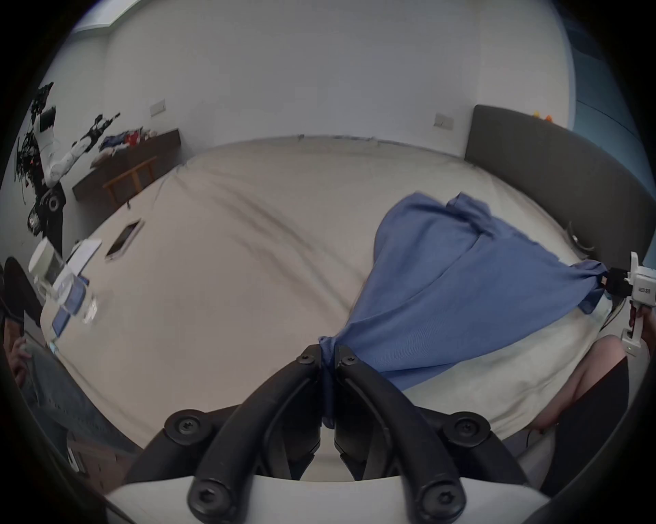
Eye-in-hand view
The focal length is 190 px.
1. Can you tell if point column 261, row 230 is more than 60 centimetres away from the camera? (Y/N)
N
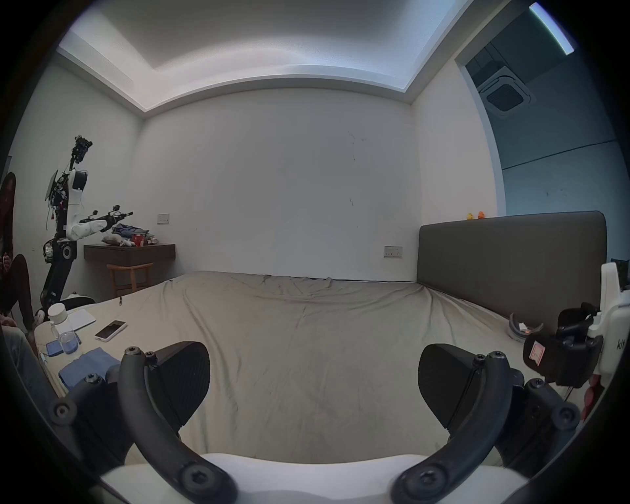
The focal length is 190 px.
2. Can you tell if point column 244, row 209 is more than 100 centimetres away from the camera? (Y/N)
Y
